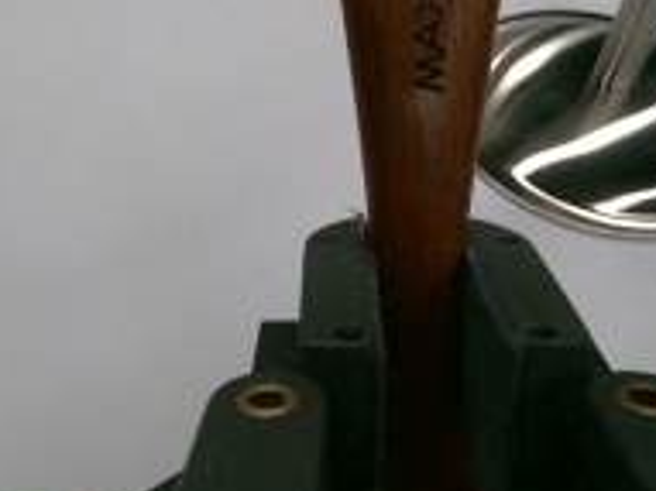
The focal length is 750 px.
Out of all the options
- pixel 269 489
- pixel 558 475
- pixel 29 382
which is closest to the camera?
pixel 269 489

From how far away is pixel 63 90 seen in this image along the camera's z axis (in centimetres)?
33.1

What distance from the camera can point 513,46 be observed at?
13.92 inches

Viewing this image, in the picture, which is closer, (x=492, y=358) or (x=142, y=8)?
(x=492, y=358)

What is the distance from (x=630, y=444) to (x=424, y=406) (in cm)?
3.7

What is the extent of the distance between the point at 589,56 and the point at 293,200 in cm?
15.9

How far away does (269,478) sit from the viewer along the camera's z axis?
0.061 m

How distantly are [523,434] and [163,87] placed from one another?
28.7cm

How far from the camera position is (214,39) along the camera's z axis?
14.04 inches

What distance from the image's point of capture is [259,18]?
0.368 meters

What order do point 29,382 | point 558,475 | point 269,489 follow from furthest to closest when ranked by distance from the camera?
point 29,382
point 558,475
point 269,489

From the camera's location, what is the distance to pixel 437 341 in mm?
97

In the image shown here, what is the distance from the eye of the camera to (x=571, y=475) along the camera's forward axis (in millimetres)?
79

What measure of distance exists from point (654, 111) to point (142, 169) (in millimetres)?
223

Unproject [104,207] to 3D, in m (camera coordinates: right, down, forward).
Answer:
(-0.087, -0.015, 0.292)

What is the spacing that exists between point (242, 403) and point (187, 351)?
19.0 centimetres

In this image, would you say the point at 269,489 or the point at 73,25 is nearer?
the point at 269,489

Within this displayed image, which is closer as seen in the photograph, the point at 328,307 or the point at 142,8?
the point at 328,307

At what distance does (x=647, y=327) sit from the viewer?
26.9 cm

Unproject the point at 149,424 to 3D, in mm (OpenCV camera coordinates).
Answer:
(-57, 57, 239)

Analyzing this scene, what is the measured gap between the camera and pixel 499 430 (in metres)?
0.082

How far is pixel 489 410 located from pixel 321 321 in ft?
0.073

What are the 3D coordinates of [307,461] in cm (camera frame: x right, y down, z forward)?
(-0.2, 1.8, 6.3)
